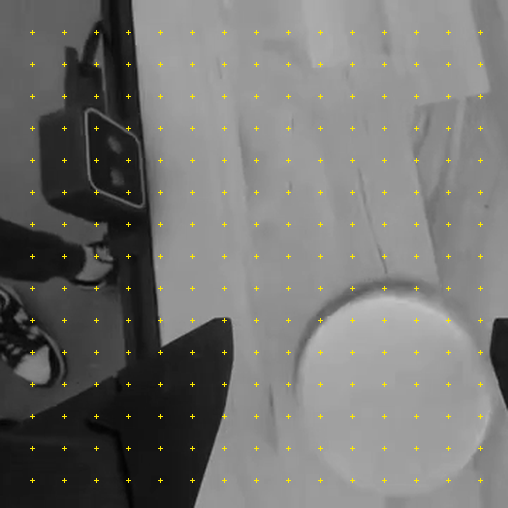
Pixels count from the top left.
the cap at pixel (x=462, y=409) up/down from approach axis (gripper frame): 18 mm down.
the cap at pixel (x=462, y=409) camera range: 111 mm.
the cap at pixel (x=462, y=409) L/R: Right.
